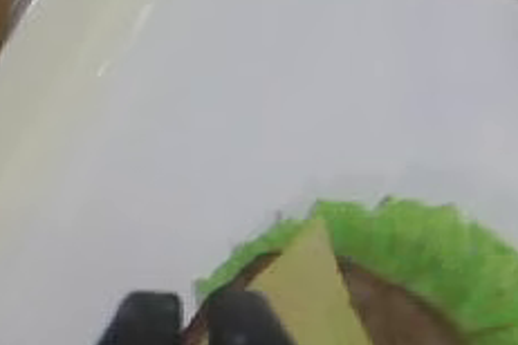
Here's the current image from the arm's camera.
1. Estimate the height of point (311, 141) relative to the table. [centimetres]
0.0cm
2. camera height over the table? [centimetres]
30.9cm
